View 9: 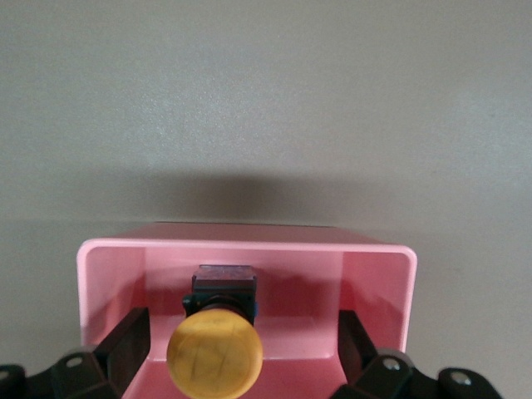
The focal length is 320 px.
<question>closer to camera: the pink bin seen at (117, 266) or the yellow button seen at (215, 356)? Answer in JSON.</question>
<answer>{"result": "yellow button"}</answer>
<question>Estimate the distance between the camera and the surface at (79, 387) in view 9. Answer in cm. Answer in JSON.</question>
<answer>{"result_cm": 9.5}</answer>
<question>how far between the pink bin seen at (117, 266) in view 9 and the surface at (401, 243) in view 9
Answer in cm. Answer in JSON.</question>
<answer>{"result_cm": 17.9}</answer>
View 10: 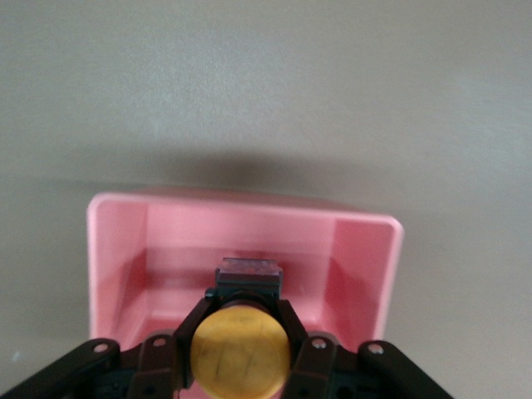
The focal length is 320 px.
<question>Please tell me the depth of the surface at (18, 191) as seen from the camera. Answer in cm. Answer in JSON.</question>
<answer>{"result_cm": 19.8}</answer>
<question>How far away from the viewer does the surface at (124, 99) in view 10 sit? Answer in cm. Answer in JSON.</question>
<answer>{"result_cm": 19.6}</answer>
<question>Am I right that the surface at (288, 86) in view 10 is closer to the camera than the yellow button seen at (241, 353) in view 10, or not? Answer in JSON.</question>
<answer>{"result": false}</answer>
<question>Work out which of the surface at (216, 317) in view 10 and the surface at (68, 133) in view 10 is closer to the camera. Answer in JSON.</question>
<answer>{"result": "surface at (216, 317) in view 10"}</answer>
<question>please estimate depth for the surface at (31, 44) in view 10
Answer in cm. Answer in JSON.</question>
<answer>{"result_cm": 18.4}</answer>
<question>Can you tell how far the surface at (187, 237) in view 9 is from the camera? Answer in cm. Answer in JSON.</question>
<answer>{"result_cm": 14.6}</answer>
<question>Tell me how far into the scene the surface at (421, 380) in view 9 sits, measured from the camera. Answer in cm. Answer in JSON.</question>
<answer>{"result_cm": 10.3}</answer>
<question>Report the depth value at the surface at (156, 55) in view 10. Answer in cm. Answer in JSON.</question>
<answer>{"result_cm": 19.3}</answer>
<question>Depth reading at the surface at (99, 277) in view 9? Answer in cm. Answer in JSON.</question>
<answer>{"result_cm": 13.5}</answer>
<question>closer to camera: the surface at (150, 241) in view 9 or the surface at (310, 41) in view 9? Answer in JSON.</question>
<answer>{"result": "surface at (150, 241) in view 9"}</answer>
